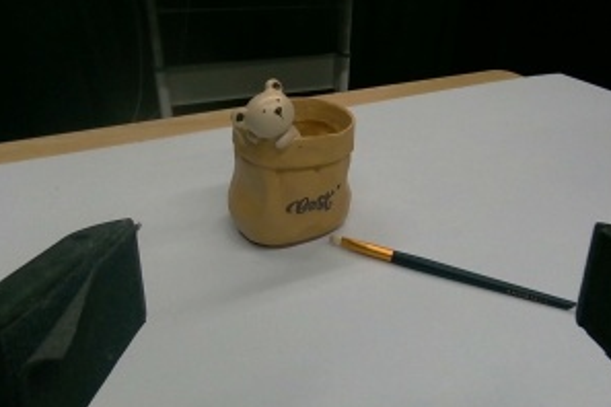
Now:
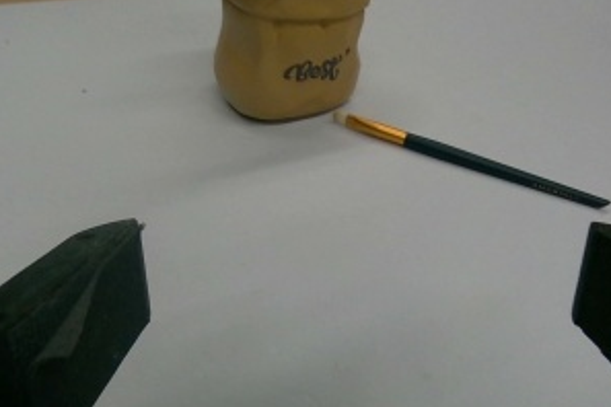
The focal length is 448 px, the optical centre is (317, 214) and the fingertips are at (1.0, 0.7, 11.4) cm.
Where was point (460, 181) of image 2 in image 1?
[443, 290]
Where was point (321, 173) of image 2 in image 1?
[320, 290]
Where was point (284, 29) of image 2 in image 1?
[285, 175]
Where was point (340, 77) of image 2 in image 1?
[333, 206]
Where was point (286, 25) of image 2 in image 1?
[286, 172]
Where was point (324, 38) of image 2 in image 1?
[317, 179]
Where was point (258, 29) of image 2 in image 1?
[263, 176]
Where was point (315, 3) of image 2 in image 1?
[309, 154]
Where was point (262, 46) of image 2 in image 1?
[267, 189]
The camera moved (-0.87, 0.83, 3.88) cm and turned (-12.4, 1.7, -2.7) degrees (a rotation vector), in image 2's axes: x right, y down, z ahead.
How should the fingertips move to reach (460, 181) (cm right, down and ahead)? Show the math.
Match in image 1: (443, 290)
Lens distortion: small
Without the rotation = (443, 290) rotated by (12.4, -1.7, 2.7) degrees = (426, 198)
Disparity in x = 426 − 460 = -34 px
Pixels from centre = 426 − 317 = 109 px
Depth = (focal length × move right − pixels from centre × move ahead) ÷ disparity = (448 × (-0.87) − 109 × 3.88) ÷ (-34) = (-389.76 − 422.92) ÷ (-34) = -812.68 ÷ (-34) = 23.9 cm
Right of the camera = (x − centre x) × depth ÷ focal length = (460 − 317) × 23.9 ÷ 448 = 7.6 cm
Down from the camera = (y − centre y) × depth ÷ focal length = (181 − 214) × 23.9 ÷ 448 = -1.8 cm
From the fingertips = (right, down, depth) − fingertips = (7.6, -1.8, 23.9) − (1.0, 0.7, 11.4) = (6.6, -2.5, 12.5) cm
Between the fingers? no
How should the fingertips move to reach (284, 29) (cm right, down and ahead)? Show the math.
Match in image 1: (285, 175)
Lens distortion: small
Without the rotation = (285, 175) rotated by (12.4, -1.7, 2.7) degrees = (274, 72)
Disparity in y = 72 − 29 = 43 px
Pixels from centre = 72 − 214 = -142 px
Depth = (focal length × move down − pixels from centre × move ahead) ÷ disparity = (448 × 0.83 − (-142) × 3.88) ÷ 43 = (371.84 − (-550.96)) ÷ 43 = 922.8 ÷ 43 = 21.5 cm
Right of the camera = (x − centre x) × depth ÷ focal length = (284 − 317) × 21.5 ÷ 448 = -1.6 cm
Down from the camera = (y − centre y) × depth ÷ focal length = (29 − 214) × 21.5 ÷ 448 = -8.9 cm
From the fingertips = (right, down, depth) − fingertips = (-1.6, -8.9, 21.5) − (1.0, 0.7, 11.4) = (-2.6, -9.6, 10.1) cm
Between the fingers? no
